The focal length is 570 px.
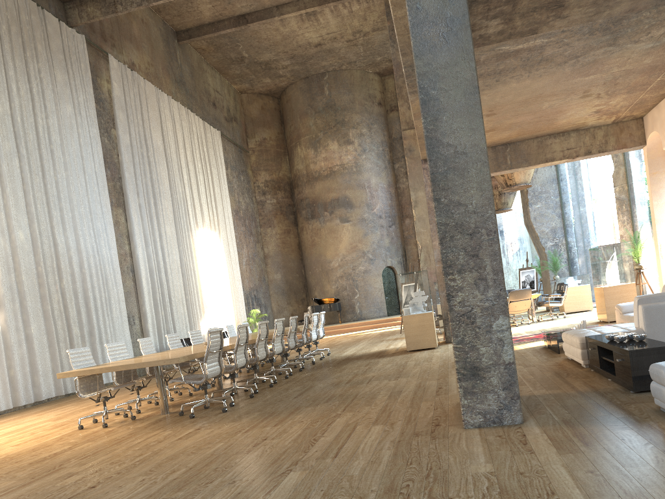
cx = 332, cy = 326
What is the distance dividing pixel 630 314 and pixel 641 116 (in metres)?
4.84

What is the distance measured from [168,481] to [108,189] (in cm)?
1252

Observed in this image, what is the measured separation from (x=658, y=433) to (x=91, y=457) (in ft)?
15.4

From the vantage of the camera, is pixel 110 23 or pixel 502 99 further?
pixel 110 23

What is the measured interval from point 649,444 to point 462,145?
242 centimetres

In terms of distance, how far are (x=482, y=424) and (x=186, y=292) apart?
48.7ft

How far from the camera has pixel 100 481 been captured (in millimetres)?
4403

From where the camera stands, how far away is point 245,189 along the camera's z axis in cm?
2538

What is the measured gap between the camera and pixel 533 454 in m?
3.52

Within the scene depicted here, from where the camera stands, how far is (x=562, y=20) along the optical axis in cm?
496

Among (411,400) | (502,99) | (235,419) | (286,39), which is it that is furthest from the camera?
(286,39)

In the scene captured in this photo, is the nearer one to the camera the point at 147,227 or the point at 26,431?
the point at 26,431

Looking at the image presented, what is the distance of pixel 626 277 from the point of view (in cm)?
5416

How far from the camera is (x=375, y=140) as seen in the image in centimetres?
2607

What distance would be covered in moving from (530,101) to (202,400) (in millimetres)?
6786

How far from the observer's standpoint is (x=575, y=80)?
833cm

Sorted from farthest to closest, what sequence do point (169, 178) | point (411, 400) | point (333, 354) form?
point (169, 178), point (333, 354), point (411, 400)

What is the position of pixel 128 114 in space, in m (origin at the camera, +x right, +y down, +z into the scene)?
(-5.67, -5.90, 15.89)

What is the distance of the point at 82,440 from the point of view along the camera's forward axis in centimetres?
635

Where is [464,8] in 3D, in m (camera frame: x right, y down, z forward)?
(0.98, -2.35, 4.23)

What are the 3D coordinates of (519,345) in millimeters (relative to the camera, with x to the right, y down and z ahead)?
(3169, 315, 9652)

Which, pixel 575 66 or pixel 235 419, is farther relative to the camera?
pixel 575 66

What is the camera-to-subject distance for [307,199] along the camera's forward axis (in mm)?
26531
